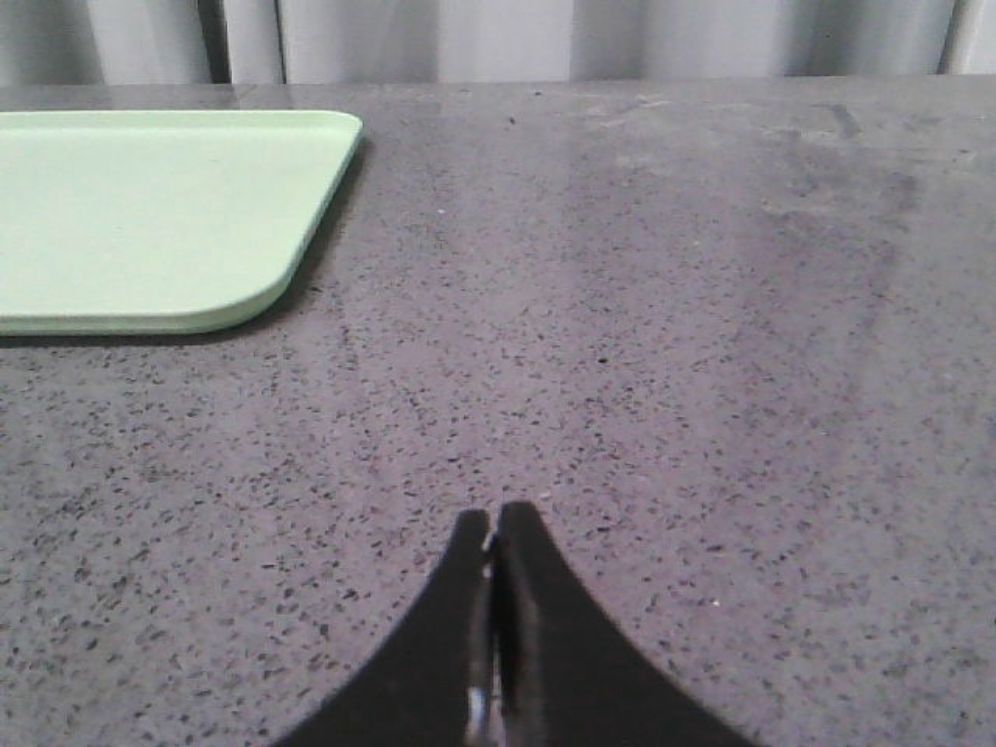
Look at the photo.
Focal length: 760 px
How far forward until the jaws are level with the tray seen at x=150, y=221 in centimeters? Answer in JSON. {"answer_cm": 27.0}
The tray seen at x=150, y=221: lateral and vertical shift needed to align the TCP in centimeters? Answer in JSON. Use signs: + is right and up. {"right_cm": -17.0, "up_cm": 0.1}
